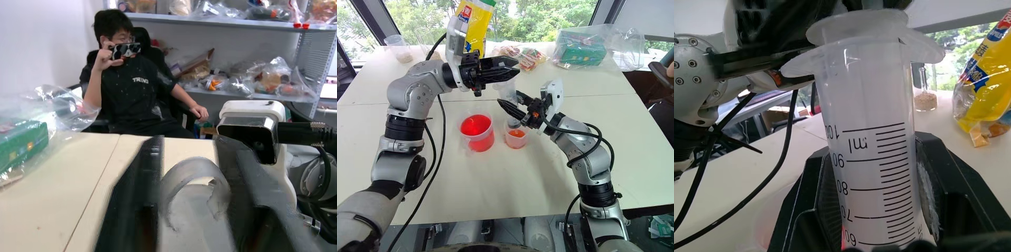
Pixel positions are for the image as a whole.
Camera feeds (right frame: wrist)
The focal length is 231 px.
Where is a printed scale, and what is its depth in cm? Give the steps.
Position in the image: (880, 175)
Edge pixels: (846, 13), (923, 233)
Apparent size = sqrt((923 - 846)^2 + (233 - 13)^2) = 233 px
True size: about 8.4 cm
Depth = focal length * true size / apparent size = 231 * 8.4 / 233 = 8.3 cm
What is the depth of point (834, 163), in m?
0.083
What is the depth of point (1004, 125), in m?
0.349
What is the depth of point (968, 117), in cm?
37.1
